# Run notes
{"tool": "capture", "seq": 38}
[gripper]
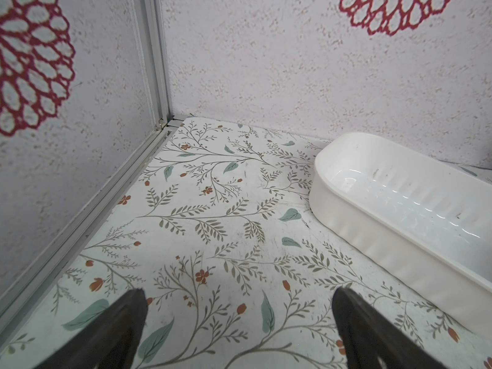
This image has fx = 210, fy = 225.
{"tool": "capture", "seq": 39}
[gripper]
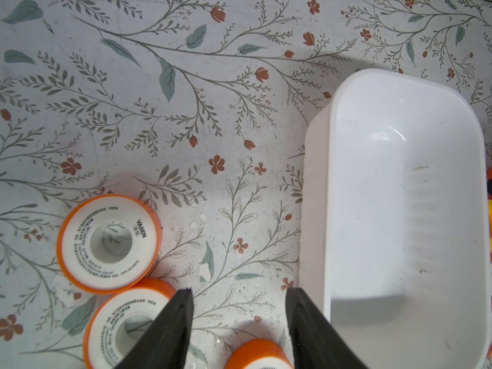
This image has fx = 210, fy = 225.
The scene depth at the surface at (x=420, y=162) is 0.233m.
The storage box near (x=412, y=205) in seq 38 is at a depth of 0.303m.
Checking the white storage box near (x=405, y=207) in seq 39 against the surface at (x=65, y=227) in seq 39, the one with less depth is the surface at (x=65, y=227) in seq 39.
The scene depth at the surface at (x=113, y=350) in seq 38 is 0.073m.
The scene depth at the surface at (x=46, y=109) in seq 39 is 0.178m.
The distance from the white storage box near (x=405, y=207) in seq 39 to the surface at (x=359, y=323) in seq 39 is 0.129m.
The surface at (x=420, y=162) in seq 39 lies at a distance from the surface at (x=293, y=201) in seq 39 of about 0.153m.
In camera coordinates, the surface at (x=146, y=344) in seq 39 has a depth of 0.063m.
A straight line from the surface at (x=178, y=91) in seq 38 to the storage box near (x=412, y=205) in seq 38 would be 0.457m long.
